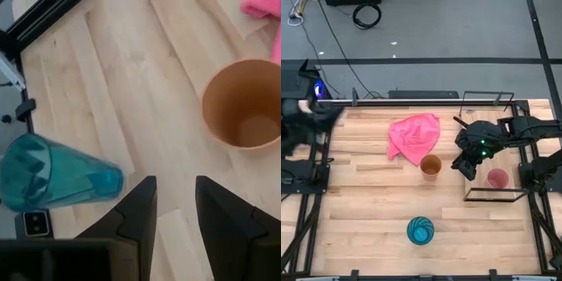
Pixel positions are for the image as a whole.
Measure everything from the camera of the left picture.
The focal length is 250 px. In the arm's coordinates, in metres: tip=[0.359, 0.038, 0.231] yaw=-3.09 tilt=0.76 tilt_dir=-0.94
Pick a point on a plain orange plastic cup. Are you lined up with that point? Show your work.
Plain orange plastic cup: pixel (250, 103)
Spot straight below the gripper: (253, 201)
Gap right in the picture ≈ 0.013 m
Gap up in the picture ≈ 0.113 m
Picture right, in the arm's axes = (cos(yaw), sin(yaw)) = (cos(-3.09), sin(-3.09)) = (-0.999, -0.052)
Picture up, in the arm's axes = (-sin(yaw), cos(yaw)) = (0.052, -0.999)
Move = gap right * picture right + gap up * picture up = 0.013 * (-0.999, -0.052) + 0.113 * (0.052, -0.999) = (-0.007, -0.114) m
New position = tip + move = (0.359, 0.038) + (-0.007, -0.114) = (0.352, -0.076) m
Length of the move = sqrt((-0.007)^2 + (-0.114)^2) = 0.114 m
Lined up (within 0.02 m)? 0.114 >= 0.02, so no
